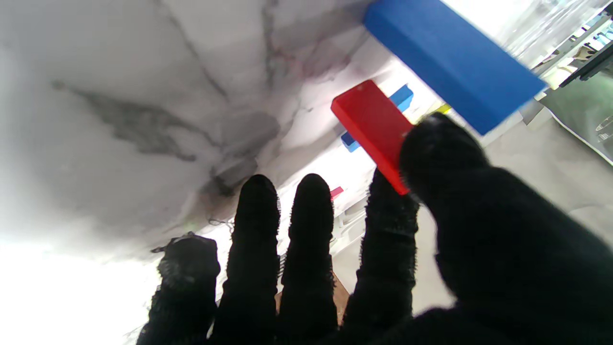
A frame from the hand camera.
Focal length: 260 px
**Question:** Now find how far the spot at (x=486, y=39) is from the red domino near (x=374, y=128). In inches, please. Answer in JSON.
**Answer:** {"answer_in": 1.8}

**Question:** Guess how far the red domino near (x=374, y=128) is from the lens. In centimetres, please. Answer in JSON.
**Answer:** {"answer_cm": 10.3}

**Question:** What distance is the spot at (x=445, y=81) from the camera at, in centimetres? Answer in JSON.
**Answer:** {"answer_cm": 6.2}

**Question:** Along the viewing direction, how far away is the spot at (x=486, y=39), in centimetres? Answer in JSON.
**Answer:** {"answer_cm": 6.3}

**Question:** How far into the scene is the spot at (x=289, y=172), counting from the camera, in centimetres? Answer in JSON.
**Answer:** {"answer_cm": 14.0}

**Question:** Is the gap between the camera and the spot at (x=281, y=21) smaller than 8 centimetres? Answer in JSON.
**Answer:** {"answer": true}

